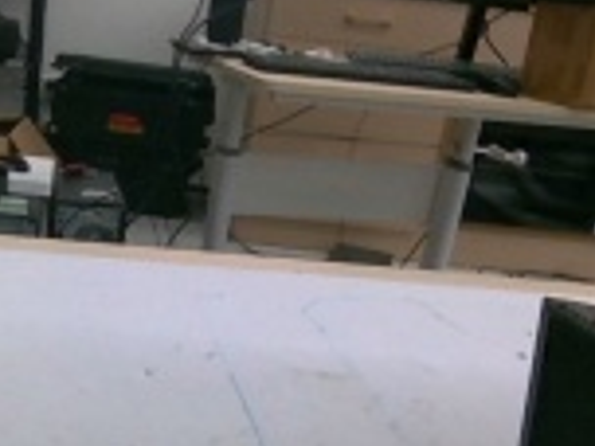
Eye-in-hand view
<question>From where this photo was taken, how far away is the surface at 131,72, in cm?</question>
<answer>Around 274 cm.</answer>
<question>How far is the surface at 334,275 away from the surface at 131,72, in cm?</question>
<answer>Around 237 cm.</answer>
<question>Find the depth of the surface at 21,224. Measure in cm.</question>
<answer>Around 148 cm.</answer>
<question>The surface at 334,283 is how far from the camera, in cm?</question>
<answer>Around 47 cm.</answer>
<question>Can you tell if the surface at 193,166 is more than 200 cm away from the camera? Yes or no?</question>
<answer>Yes.</answer>
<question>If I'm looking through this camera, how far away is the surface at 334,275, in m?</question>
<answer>Around 0.49 m.</answer>
